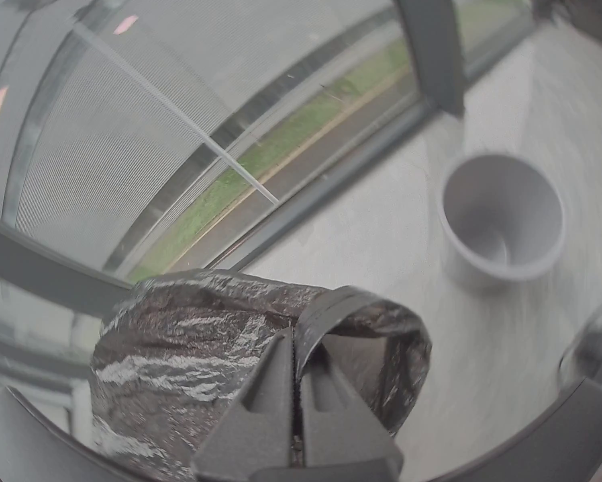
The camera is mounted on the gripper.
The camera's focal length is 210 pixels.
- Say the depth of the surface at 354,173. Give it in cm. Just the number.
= 67.0
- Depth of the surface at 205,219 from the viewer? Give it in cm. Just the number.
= 66.8
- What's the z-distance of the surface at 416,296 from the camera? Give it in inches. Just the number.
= 18.7
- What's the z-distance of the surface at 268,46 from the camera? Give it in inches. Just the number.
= 14.8
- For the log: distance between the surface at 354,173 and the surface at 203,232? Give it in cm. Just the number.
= 57.0
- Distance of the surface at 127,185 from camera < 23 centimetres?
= no
